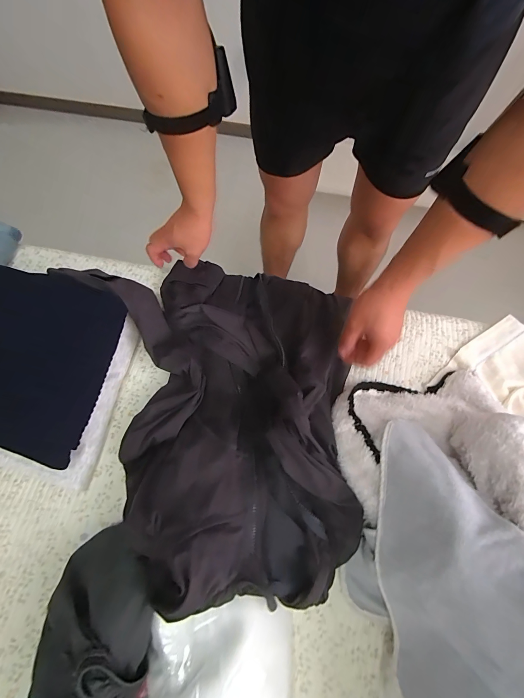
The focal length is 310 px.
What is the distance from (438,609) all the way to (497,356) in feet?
1.330

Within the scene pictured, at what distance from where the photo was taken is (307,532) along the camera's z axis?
1.332 feet

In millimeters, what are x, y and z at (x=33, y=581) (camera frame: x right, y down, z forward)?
(-316, 321, 429)

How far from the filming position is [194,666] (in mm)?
341

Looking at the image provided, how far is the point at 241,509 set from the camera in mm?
396

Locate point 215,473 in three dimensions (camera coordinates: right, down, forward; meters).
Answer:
(-0.061, 0.163, 0.406)

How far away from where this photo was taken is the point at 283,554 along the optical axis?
390mm

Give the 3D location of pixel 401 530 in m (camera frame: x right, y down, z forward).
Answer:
(0.160, 0.207, 0.355)

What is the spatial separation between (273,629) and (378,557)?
0.507 feet

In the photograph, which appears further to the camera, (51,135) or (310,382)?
(51,135)

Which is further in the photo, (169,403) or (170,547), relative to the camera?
(169,403)

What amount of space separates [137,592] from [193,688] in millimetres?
109

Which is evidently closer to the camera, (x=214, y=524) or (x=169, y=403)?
(x=214, y=524)

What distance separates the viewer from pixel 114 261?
23.96 inches

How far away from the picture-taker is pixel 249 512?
1.304 feet

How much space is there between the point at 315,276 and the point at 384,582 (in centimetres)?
102.4

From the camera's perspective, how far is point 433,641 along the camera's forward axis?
13.21 inches

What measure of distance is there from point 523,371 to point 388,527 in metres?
0.366

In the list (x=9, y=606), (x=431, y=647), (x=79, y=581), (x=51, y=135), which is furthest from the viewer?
(x=51, y=135)

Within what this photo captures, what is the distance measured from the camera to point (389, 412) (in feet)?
1.566

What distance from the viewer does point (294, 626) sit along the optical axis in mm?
416

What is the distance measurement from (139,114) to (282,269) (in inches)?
59.15

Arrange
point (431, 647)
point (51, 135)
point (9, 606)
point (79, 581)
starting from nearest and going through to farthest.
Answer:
point (431, 647) → point (79, 581) → point (9, 606) → point (51, 135)
